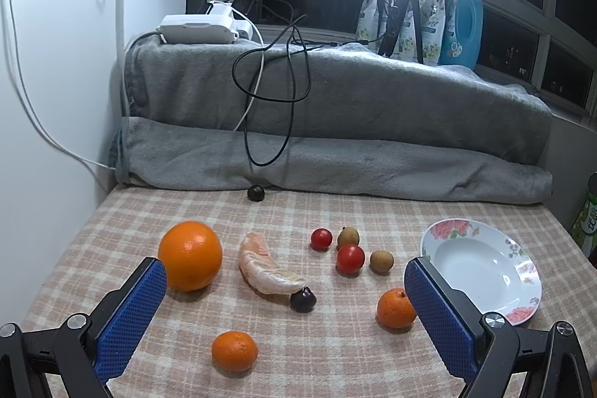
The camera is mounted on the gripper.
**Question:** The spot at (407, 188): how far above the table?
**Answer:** Relative to the table, the height of the spot at (407, 188) is 1.9 centimetres.

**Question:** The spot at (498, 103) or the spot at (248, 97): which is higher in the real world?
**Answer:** The one that's higher is the spot at (498, 103).

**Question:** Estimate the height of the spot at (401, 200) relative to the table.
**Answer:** Relative to the table, the height of the spot at (401, 200) is 0.0 centimetres.

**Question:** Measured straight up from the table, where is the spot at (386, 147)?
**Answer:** Measured up from the table, the spot at (386, 147) is at 7.0 centimetres.

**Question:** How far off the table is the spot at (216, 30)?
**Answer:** The spot at (216, 30) is 22.4 centimetres above the table.

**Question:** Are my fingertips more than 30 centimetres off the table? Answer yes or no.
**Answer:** No

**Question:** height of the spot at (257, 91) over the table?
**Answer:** The spot at (257, 91) is 13.3 centimetres above the table.

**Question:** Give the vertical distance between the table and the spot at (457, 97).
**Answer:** Measured up from the table, the spot at (457, 97) is at 16.6 centimetres.

